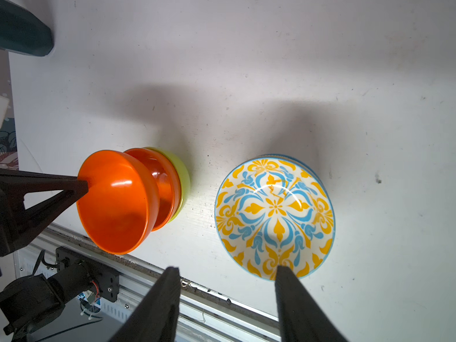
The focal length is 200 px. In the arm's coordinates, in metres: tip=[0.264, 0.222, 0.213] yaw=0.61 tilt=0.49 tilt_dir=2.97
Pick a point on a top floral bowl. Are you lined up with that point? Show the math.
Top floral bowl: at (273, 208)
Where the gripper would land: (272, 194)
Offset right in the picture ≈ 0.002 m
Offset up in the picture ≈ -0.016 m
Picture right, in the arm's axes = (cos(yaw), sin(yaw)) = (cos(0.61), sin(0.61)) = (0.820, 0.573)
Picture up, in the arm's axes = (-sin(yaw), cos(yaw)) = (-0.573, 0.820)
Move = offset right × picture right + offset up × picture up = 0.002 × (0.820, 0.573) + (-0.016) × (-0.573, 0.820) = (0.011, -0.012) m
New position = tip + move = (0.264, 0.222) + (0.011, -0.012) = (0.275, 0.210) m
Distance to move = √(0.011² + (-0.012)²) = 0.016 m
Lined up (within 0.02 m)? 0.016 < 0.02, so yes
